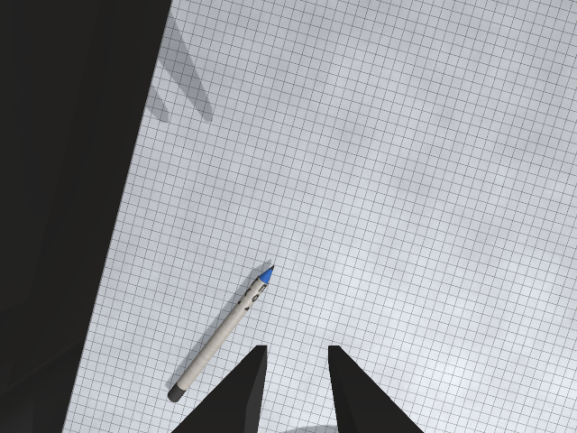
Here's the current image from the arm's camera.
What's the z-distance of the marker at (219, 336) from the camera? No need to be exact. Don't use digits.
Twenty-nine centimetres.
which one closer to camera, the spot at (40, 159) or the spot at (288, 262)?
The spot at (288, 262).
I want the depth gap: how far behind the spot at (250, 61) is the spot at (95, 249)? No need to be exact. Don't use digits.
Forty-eight centimetres.
How far is the spot at (502, 31) from me, looking through this camera? No need to be exact. Don't use digits.
Twenty-nine centimetres.
Length of the straight line joining the spot at (288, 262) and the marker at (219, 336)? No need to be exact. Don't use digits.
Eight centimetres.
